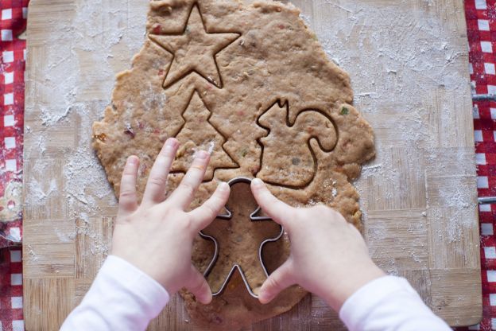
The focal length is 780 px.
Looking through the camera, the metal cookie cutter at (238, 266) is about 57.1 centimetres away.
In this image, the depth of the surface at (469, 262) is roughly 59.8 centimetres.
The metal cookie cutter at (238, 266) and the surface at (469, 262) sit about 17.8 centimetres from each other.
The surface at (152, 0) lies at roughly 61.6 centimetres from the camera.
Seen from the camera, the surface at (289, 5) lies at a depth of 60.6 centimetres.
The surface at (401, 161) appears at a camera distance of 60.6 centimetres.
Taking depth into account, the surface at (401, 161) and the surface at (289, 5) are 14.8 centimetres apart.
